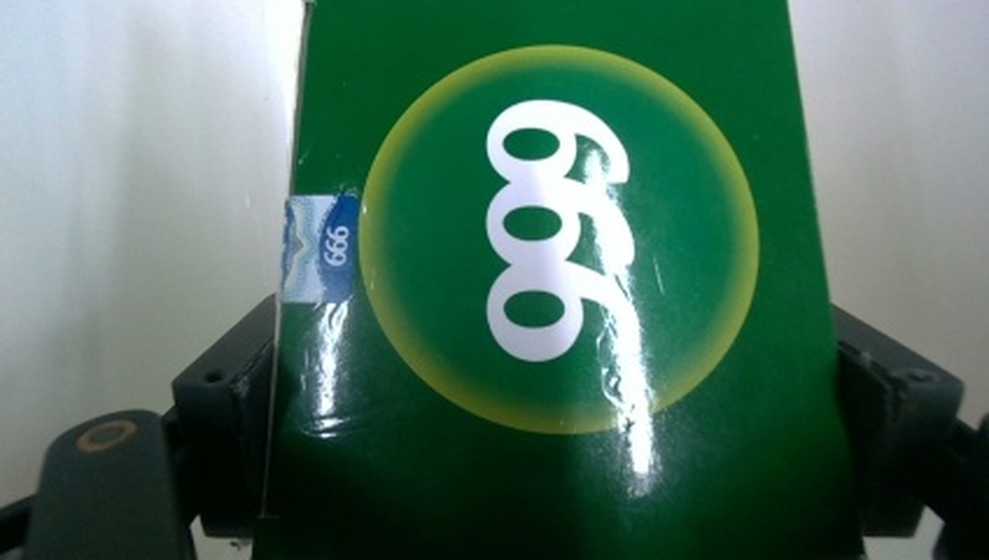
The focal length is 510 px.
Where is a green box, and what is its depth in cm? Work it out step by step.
Pixel: (553, 388)
Endpoints: (285, 278), (824, 278)
Apparent span = 824 - 285 = 539 px
Actual span ~ 7.7 cm
Depth = focal length * actual span / apparent span = 510 * 7.7 / 539 = 7.3 cm
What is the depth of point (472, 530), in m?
0.067
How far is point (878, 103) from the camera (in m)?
0.213
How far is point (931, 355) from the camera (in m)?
0.216
